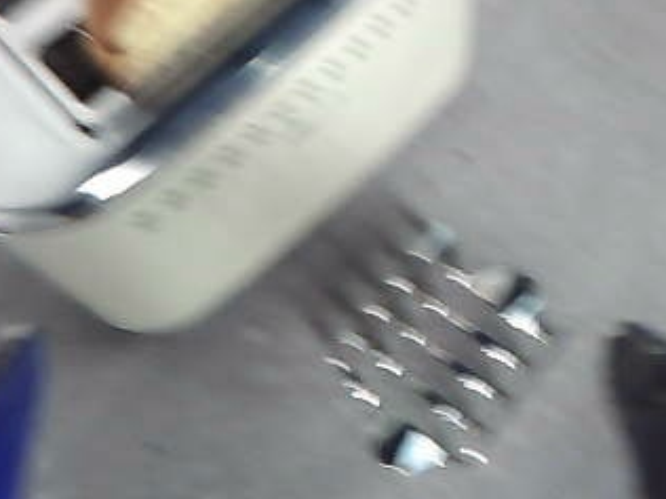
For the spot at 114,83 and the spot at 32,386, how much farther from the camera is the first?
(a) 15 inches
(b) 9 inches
(b) 9 inches
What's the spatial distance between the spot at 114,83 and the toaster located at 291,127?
3 inches
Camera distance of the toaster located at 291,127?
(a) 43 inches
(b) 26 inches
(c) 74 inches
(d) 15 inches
(d) 15 inches
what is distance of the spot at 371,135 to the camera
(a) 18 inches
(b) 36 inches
(a) 18 inches
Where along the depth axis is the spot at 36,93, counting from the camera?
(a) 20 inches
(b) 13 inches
(b) 13 inches
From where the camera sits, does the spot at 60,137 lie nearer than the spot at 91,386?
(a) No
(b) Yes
(b) Yes
